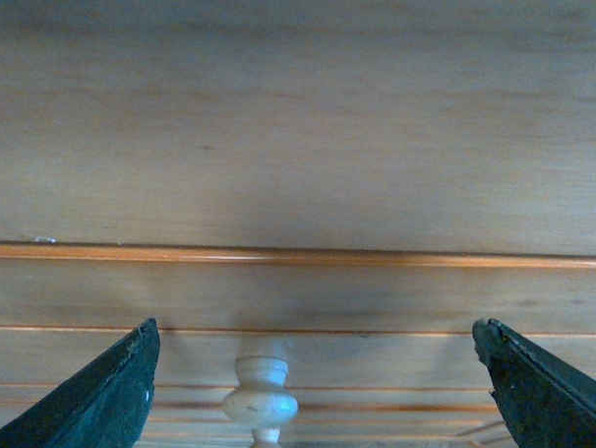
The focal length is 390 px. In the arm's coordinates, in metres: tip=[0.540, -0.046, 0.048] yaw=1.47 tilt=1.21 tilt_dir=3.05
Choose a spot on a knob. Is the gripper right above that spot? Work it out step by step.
Knob: at (261, 403)
Going straight down, the gripper lands at: (312, 328)
Gap right in the image: about -0.014 m
Gap up in the image: about -0.008 m
Image right, in the arm's axes = (cos(yaw), sin(yaw)) = (cos(1.47), sin(1.47)) = (0.101, 0.995)
Image up, in the arm's axes = (-sin(yaw), cos(yaw)) = (-0.995, 0.101)
Move = gap right * image right + gap up * image up = -0.014 * (0.101, 0.995) + (-0.008) * (-0.995, 0.101) = (0.007, -0.015) m
Goal = tip + move = (0.540, -0.046) + (0.007, -0.015) = (0.547, -0.061) m
Length of the move = sqrt(0.007^2 + (-0.015)^2) = 0.017 m
Lined up (within 0.02 m)? 0.017 < 0.02, so yes
